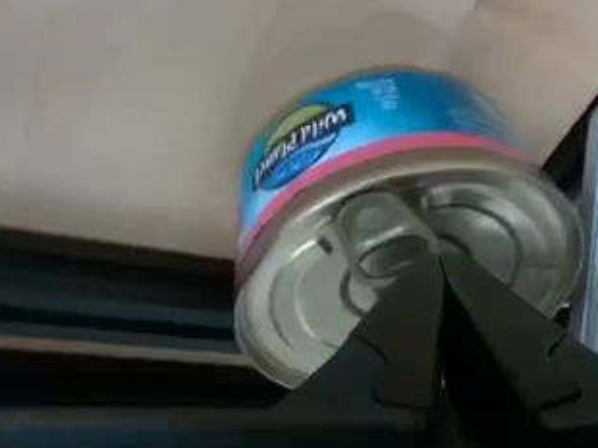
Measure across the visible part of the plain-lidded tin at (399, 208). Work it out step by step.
True size ~ 6.8 cm
Opposite edges: (240, 254), (536, 170)
Size in the image = sqrt((536 - 240)**2 + (254 - 170)**2) = 308 px
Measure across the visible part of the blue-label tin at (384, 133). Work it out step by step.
True size ~ 6.5 cm
Opposite edges: (241, 185), (485, 98)
Size in the image = sqrt((485 - 241)**2 + (185 - 98)**2) = 259 px
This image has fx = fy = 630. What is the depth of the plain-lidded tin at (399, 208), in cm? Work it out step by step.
Distance from the camera = focal length * true size / size in the image = 630 * 6.8 / 308 = 13.9 cm
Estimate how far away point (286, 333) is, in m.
0.142
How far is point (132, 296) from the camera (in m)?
0.176
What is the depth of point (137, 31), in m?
0.139
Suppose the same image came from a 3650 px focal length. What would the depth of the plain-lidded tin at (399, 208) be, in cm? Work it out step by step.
Distance from the camera = focal length * true size / size in the image = 3650 * 6.8 / 308 = 80.6 cm
